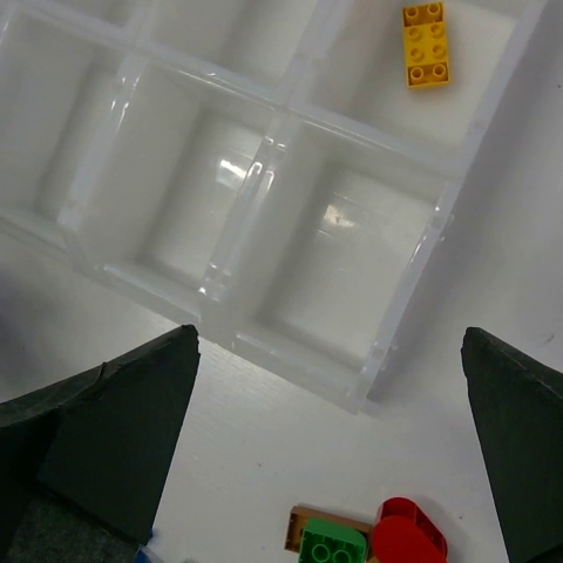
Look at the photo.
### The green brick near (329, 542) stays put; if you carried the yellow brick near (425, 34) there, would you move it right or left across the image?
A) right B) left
B

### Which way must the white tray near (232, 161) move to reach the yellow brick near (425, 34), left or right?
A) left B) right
B

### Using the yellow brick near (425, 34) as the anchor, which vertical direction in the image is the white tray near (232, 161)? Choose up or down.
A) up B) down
B

